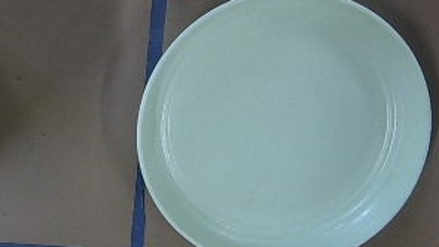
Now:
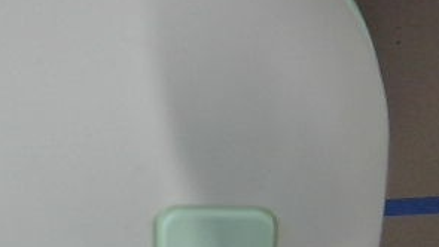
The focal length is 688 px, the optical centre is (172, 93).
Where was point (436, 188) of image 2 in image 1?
[64, 240]
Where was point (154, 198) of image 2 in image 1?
out of view
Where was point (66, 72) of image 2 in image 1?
out of view
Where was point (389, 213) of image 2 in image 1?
out of view
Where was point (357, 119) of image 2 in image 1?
out of view
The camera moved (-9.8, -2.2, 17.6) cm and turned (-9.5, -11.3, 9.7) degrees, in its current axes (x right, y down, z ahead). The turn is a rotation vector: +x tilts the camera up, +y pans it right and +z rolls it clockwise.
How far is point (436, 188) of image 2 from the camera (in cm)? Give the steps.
Match in image 1: (64, 240)
Lens distortion: small
With the camera's turn undone = (64, 240) rotated by (9.5, 11.3, -9.7) degrees = (217, 127)
Shift in x = 217 - 436 = -219 px
Pixels from centre = 217 - 172 = 45 px
Depth = (focal length · move right - pixels from centre · move ahead) / shift = (688 · (-9.8) - 45 · 17.6) / (-219) = (-6742.4 - 792) / (-219) = -7534.4 / (-219) = 34.4 cm
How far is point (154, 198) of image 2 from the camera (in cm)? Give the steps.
Match in image 1: out of view, so can't triangulate
Depth by eye ≈ 14.3 cm
